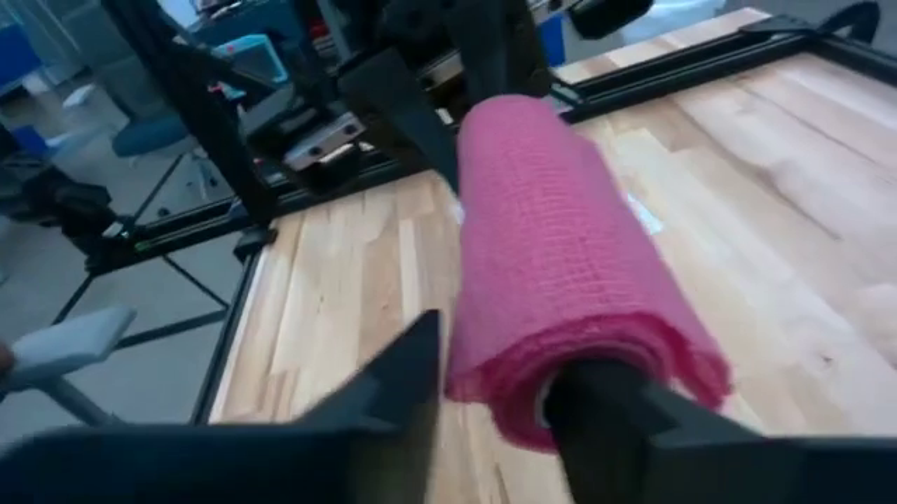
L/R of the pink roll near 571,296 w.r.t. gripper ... Right.
